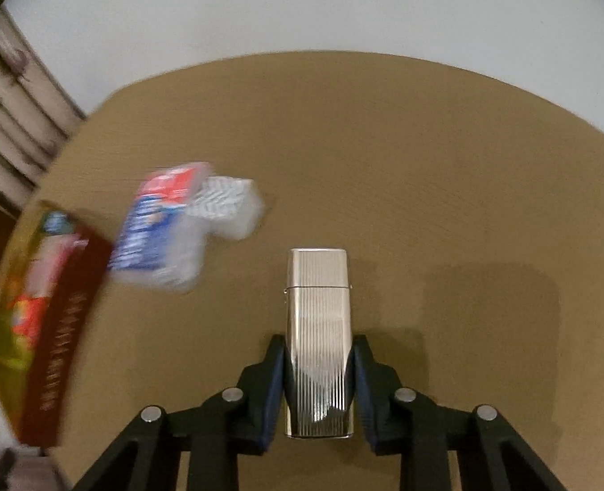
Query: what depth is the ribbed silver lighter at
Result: 114 millimeters.
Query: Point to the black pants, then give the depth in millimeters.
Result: Not in view.
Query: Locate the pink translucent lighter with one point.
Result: No pink translucent lighter in view.
